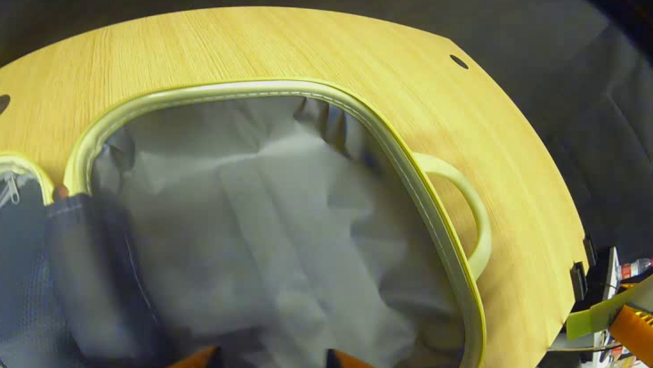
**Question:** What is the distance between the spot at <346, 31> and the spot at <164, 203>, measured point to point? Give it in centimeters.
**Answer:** 43.6 centimetres

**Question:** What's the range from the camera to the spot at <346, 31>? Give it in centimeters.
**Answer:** 43.4 centimetres

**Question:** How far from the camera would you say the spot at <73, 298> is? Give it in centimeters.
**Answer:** 9.0 centimetres

